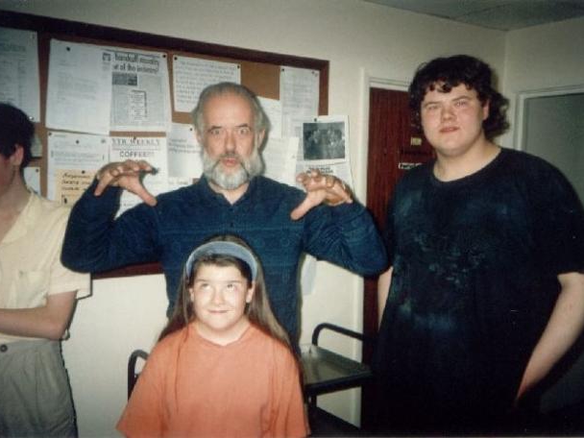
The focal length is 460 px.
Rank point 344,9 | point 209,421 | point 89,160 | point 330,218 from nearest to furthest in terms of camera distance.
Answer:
point 209,421, point 330,218, point 89,160, point 344,9

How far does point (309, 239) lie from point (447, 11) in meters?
1.84

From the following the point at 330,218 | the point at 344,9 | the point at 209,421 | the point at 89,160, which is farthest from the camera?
the point at 344,9

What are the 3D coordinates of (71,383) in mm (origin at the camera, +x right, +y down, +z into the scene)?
(-870, 650, 1826)

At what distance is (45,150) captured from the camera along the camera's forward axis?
172 centimetres

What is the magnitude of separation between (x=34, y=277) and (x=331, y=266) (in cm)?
147

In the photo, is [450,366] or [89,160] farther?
[89,160]

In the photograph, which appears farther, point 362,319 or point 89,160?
point 362,319

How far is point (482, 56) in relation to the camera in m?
2.79

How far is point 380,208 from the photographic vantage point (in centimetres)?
260

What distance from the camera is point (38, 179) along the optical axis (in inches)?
68.0

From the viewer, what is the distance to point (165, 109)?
6.31 ft

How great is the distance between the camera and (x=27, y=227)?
133cm

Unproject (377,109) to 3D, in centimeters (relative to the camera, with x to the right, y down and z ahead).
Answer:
(48, -61, 253)

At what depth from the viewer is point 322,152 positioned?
2310 millimetres

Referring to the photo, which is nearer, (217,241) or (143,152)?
(217,241)

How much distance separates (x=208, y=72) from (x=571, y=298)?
1.60m

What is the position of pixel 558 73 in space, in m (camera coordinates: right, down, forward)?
(1.56, -0.85, 2.67)

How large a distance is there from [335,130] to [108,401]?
5.30ft

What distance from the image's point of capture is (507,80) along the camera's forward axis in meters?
2.92

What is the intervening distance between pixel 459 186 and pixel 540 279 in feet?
1.09

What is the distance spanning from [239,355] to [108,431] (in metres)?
1.18

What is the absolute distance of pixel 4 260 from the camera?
1267 millimetres
